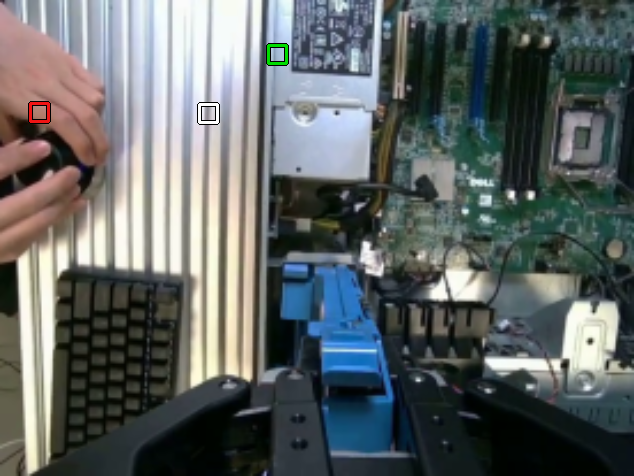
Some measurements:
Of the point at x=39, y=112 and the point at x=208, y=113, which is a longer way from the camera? The point at x=208, y=113.
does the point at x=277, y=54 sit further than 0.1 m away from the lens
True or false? True.
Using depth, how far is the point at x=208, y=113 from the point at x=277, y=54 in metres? 0.189 m.
